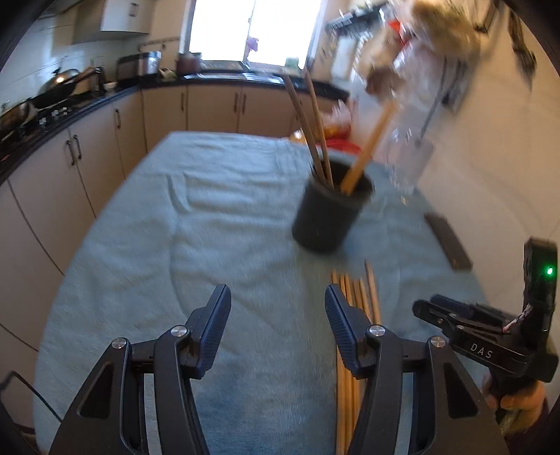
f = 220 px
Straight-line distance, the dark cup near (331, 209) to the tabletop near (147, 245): 22.2cm.
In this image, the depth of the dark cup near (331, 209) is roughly 22.7cm.
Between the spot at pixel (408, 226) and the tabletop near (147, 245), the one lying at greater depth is the spot at pixel (408, 226).
